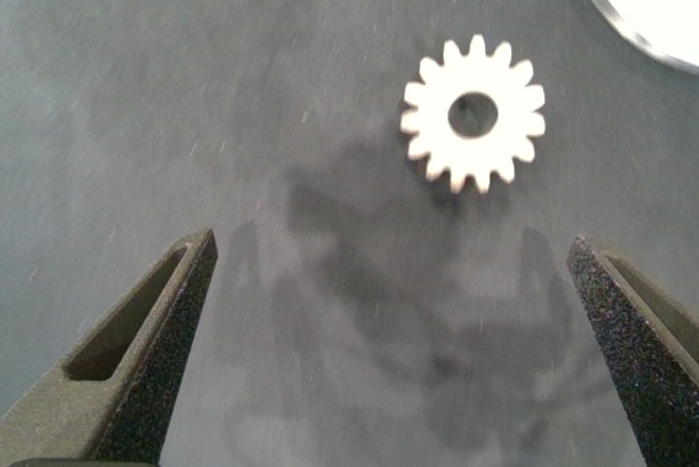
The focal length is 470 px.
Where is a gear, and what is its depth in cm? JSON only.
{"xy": [477, 73], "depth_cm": 13.2}
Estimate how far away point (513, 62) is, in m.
0.154
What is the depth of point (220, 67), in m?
0.155
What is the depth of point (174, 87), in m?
0.156
